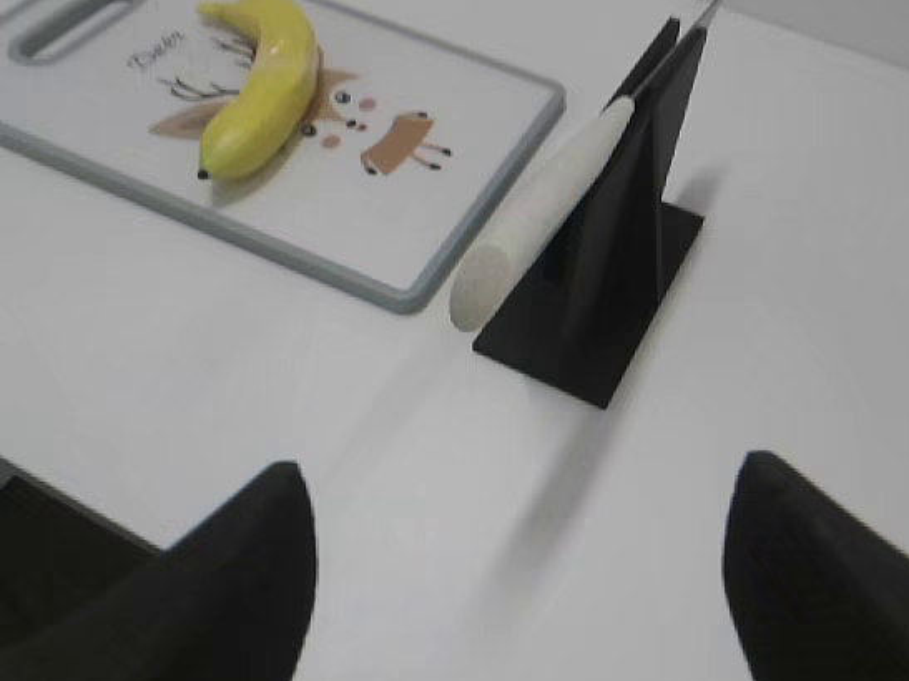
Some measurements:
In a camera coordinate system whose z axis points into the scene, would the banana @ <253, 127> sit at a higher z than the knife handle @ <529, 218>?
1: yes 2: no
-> 1
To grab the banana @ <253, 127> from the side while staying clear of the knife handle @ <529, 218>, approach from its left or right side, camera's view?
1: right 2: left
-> 2
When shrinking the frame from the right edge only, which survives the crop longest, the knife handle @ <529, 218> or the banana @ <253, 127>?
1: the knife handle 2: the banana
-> 2
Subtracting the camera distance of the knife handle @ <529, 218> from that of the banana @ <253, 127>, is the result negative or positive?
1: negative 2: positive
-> 2
